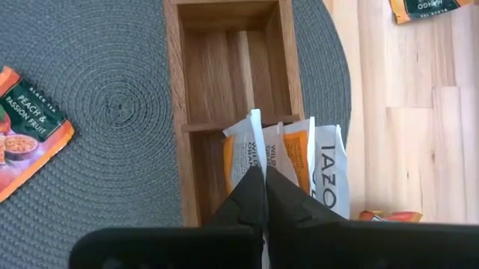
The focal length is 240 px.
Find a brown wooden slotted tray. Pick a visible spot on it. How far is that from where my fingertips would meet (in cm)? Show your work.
Where the fingertips would meet: pixel (261, 177), depth ≈ 10.9 cm
Brown wooden slotted tray: pixel (235, 70), depth ≈ 18.6 cm
Forward = object depth - fingertip depth = 18.6 - 10.9 = 7.7 cm
Right of the fingertips ≈ -1.2 cm
Down from the fingertips ≈ -6.9 cm
Distance = √(forward² + right² + down²) = √(7.7² + (-1.2)² + (-6.9)²) = 10.4 cm
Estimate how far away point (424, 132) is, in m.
0.213
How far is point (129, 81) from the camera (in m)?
0.184
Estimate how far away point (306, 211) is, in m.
0.065
